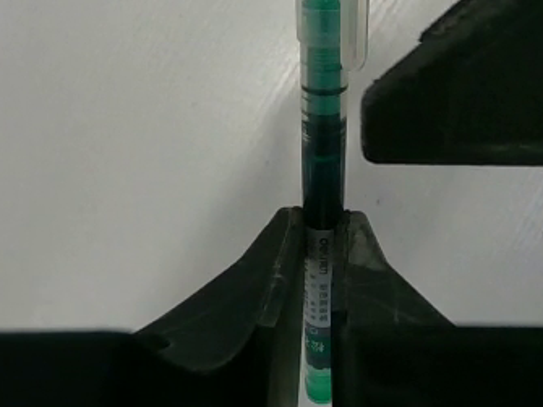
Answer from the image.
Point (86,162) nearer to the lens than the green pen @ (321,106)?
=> no
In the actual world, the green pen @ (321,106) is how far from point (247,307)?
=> 0.051 m
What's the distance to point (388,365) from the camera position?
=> 0.036 m
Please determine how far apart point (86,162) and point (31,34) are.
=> 0.080 m
